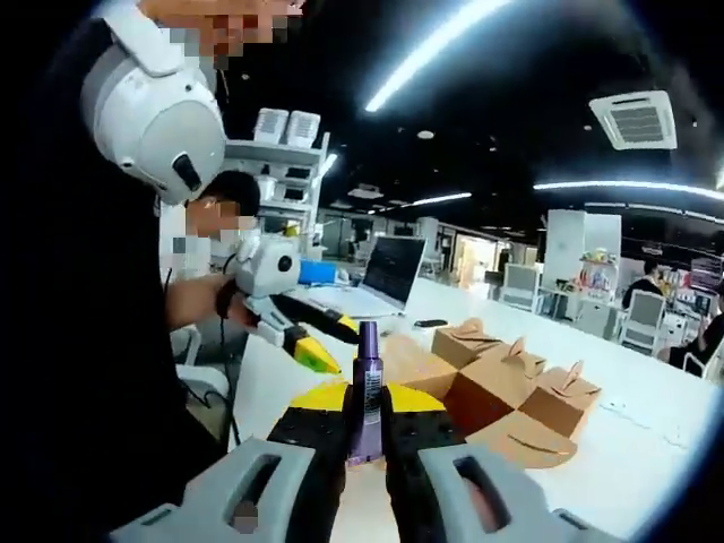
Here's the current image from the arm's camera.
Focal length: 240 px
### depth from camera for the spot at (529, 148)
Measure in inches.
The depth is 90.4 in.

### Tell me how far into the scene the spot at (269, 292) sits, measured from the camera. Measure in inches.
Approximately 10.8 in.

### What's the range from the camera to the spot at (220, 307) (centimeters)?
The depth is 29.4 cm.

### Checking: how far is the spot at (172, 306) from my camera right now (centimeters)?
Its depth is about 27.6 cm.

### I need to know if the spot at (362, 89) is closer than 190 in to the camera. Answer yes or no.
Yes

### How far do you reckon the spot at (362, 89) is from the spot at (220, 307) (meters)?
My estimate is 2.716 m.

